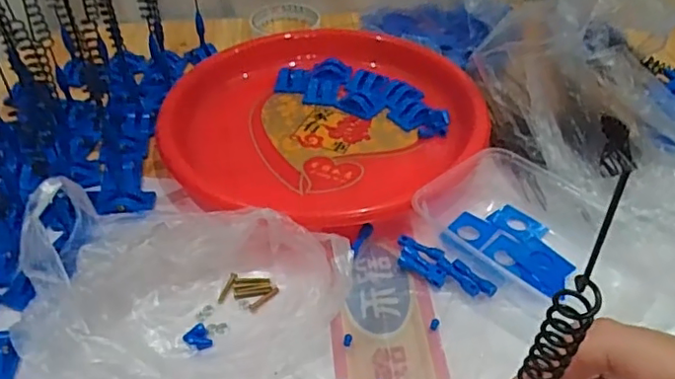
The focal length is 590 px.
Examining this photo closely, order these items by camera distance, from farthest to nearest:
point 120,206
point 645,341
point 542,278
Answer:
1. point 120,206
2. point 542,278
3. point 645,341

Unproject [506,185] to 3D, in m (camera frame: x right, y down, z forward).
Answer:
(0.148, -0.004, 0.517)

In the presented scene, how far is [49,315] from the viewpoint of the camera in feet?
1.214

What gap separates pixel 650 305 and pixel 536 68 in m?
0.208

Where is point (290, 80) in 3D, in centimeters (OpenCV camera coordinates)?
(-5.2, -12.1, 65.4)

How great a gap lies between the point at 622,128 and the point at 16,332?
0.512 metres

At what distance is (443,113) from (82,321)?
1.236 ft

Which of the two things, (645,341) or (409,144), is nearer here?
(645,341)

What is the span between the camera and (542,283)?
16.78 inches

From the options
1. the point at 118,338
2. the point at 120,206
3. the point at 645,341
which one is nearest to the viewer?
the point at 645,341

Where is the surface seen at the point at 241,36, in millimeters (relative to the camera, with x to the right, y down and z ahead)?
(-121, -193, 742)

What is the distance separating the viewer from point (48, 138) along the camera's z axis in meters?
0.558

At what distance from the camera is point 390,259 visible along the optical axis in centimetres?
46.2

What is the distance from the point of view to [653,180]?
1.475 ft

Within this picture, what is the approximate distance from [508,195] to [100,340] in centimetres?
33.8

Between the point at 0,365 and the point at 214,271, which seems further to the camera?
the point at 214,271

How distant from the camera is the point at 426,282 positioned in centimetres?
43.8

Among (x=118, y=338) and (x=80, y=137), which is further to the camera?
(x=80, y=137)

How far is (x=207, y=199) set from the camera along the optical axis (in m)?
0.495

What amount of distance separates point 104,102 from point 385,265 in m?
0.344

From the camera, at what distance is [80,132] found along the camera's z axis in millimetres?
571

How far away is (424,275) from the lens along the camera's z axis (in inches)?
17.10

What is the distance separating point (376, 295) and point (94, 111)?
0.351m
